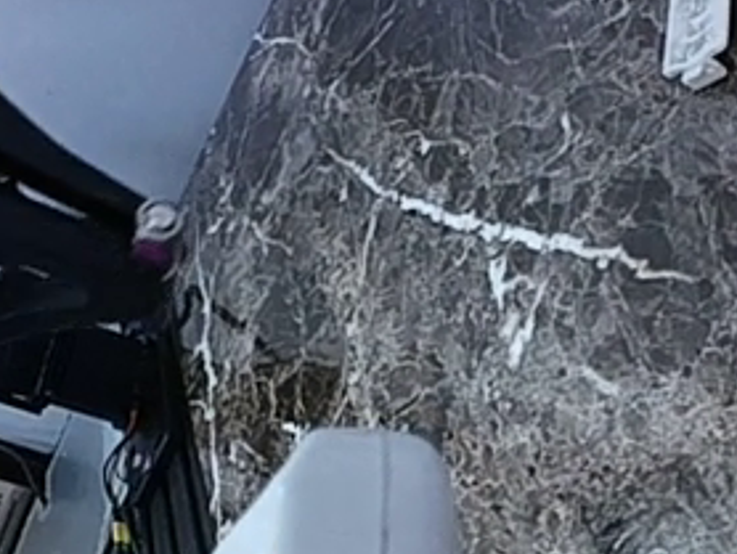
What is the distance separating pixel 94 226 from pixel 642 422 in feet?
0.462

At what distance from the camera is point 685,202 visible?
0.232m

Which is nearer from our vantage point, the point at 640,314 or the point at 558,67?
the point at 640,314

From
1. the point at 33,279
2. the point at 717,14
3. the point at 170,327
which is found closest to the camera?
the point at 33,279

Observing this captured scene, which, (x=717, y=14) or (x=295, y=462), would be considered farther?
(x=717, y=14)

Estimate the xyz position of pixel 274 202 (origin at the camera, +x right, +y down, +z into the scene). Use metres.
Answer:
(-0.055, -0.043, 0.526)

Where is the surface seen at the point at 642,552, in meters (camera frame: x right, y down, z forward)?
(0.067, 0.066, 0.207)

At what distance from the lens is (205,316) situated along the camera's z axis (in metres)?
0.568

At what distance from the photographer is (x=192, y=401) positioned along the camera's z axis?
53.8 cm

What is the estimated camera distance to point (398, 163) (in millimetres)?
394

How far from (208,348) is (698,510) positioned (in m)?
0.390

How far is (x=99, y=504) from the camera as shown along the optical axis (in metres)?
0.643

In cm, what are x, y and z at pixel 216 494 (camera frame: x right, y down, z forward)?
(-7.7, 11.3, 45.6)

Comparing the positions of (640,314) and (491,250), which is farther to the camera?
(491,250)

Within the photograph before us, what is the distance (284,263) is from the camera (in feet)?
1.566

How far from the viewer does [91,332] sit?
59.4 cm

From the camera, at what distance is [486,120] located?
339 mm

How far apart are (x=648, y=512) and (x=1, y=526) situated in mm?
889

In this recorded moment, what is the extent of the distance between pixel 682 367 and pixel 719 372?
0.041ft

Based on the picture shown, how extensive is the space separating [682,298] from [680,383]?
2.2cm

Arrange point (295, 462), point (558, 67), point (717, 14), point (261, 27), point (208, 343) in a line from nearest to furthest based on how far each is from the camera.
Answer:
point (295, 462) < point (717, 14) < point (558, 67) < point (208, 343) < point (261, 27)

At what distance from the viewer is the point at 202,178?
0.689m

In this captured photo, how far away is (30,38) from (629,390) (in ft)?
1.998
